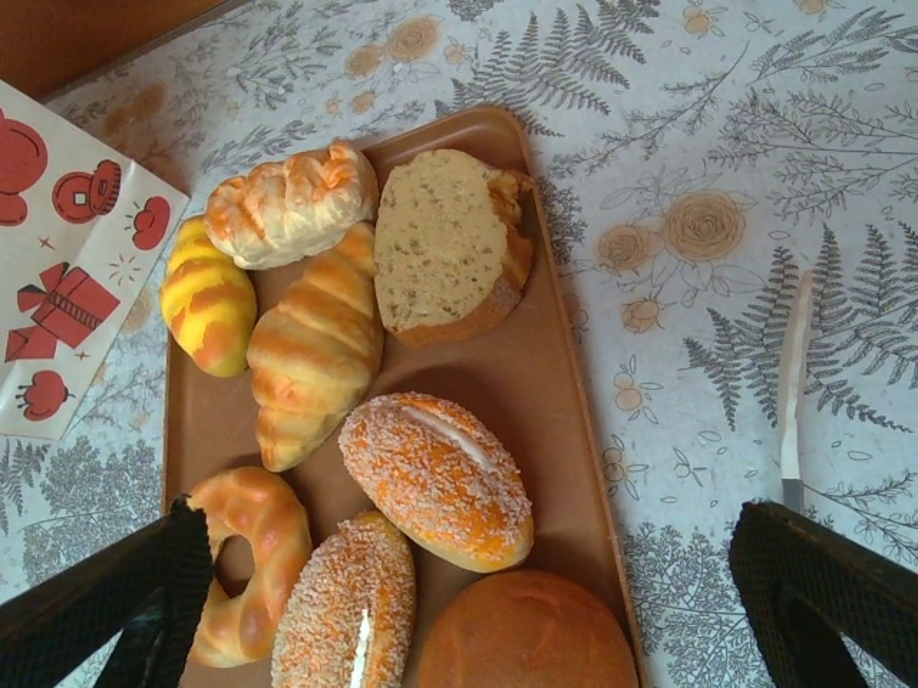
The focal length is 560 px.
Find a round brown bun. Give the pixel, then the depth in centimetres. column 524, row 631, 22.2 cm
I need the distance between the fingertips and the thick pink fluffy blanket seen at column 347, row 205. I don't see the thick pink fluffy blanket anywhere in the frame.
